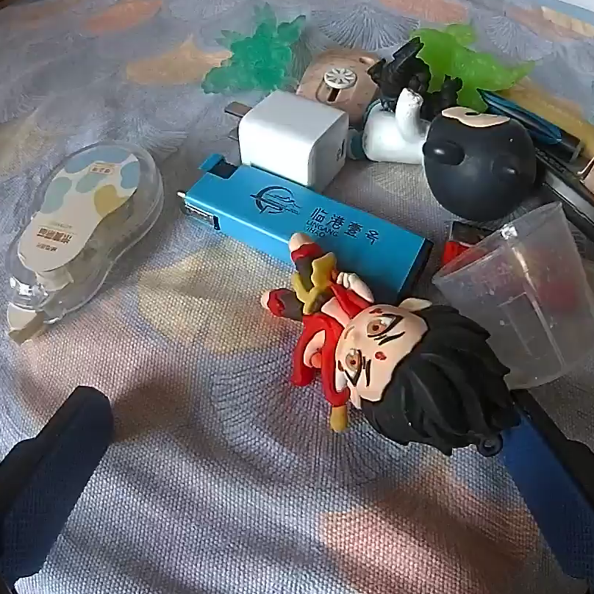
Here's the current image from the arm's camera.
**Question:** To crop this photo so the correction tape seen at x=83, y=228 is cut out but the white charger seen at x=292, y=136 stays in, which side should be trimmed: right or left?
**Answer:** left

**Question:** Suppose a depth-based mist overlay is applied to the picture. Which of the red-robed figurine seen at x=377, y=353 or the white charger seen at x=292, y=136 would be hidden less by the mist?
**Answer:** the red-robed figurine

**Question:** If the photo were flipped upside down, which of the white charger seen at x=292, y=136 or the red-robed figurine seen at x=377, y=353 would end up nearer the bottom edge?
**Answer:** the white charger

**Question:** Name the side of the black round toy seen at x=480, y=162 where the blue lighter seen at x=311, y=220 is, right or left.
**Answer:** left

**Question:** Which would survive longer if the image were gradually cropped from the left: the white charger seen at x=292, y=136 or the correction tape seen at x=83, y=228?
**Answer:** the white charger

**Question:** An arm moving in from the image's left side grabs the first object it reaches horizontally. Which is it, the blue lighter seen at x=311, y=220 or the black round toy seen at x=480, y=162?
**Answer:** the blue lighter

